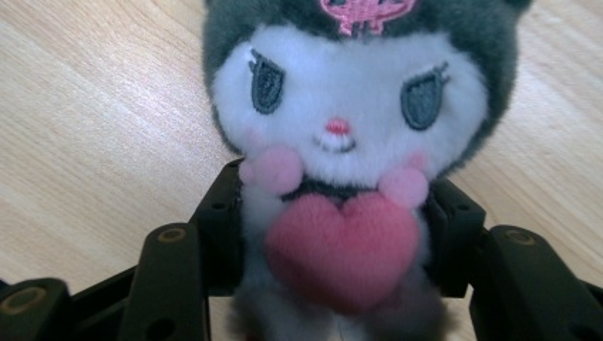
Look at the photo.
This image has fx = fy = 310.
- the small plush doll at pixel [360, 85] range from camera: 6 cm
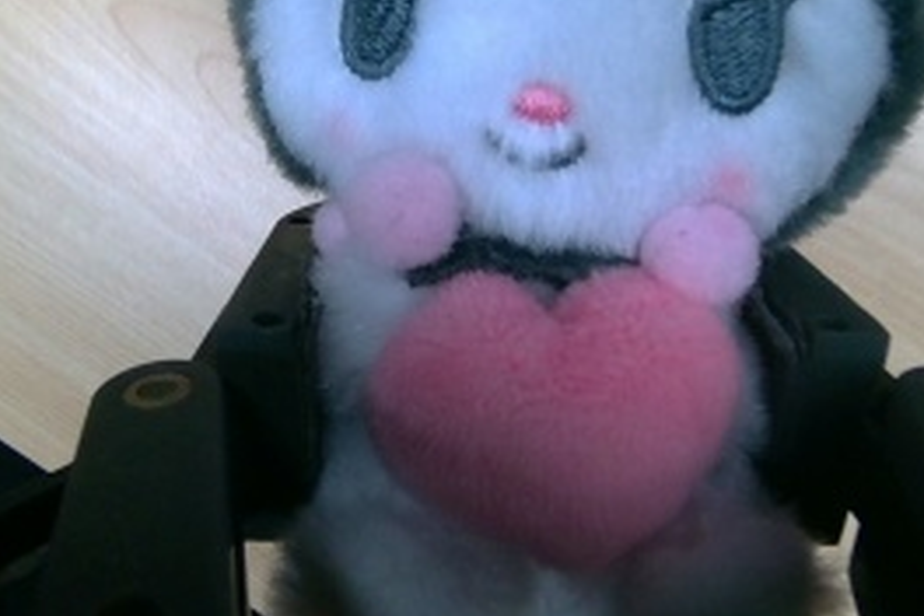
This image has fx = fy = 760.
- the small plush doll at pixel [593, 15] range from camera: 7 cm
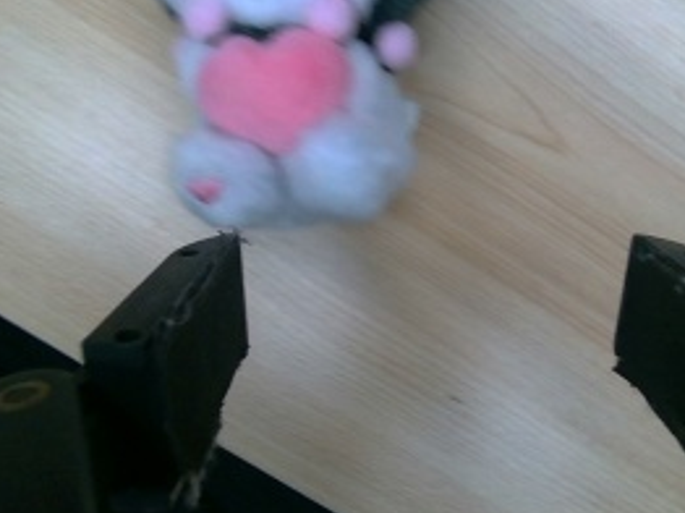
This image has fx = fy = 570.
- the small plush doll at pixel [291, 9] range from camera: 12 cm
